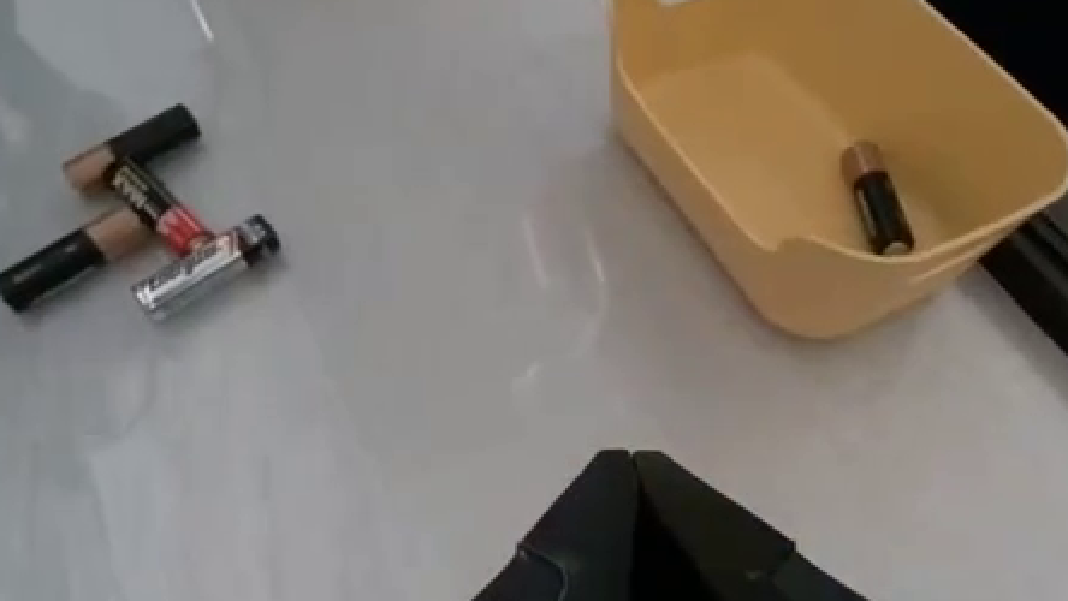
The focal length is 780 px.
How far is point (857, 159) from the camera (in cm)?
29.8
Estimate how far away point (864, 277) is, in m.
0.22
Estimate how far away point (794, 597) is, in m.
0.07
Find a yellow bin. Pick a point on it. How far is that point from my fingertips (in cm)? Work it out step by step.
Where the fingertips would meet: pixel (628, 486), depth ≈ 10.9 cm
Yellow bin: pixel (833, 111), depth ≈ 31.8 cm
Ahead = object depth - fingertip depth = 31.8 - 10.9 = 20.9 cm
Right of the fingertips ≈ 10.4 cm
Down from the fingertips ≈ -11.7 cm
Distance = √(ahead² + right² + down²) = √(20.9² + 10.4² + (-11.7)²) = 26.1 cm
